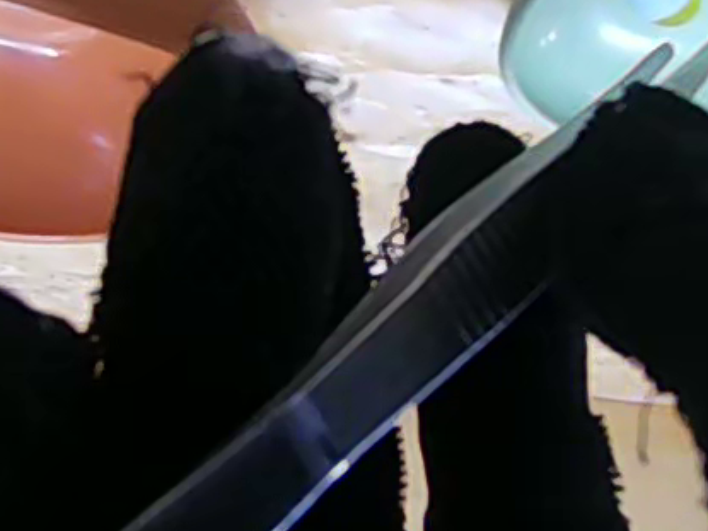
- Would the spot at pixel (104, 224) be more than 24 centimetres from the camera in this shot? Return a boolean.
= false
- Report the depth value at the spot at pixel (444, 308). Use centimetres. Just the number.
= 9.5
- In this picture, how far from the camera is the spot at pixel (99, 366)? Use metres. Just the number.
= 0.087
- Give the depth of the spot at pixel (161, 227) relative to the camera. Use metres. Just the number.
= 0.089
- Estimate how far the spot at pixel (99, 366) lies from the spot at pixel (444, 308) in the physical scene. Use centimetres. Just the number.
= 3.4
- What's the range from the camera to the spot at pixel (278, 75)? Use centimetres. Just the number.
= 9.6
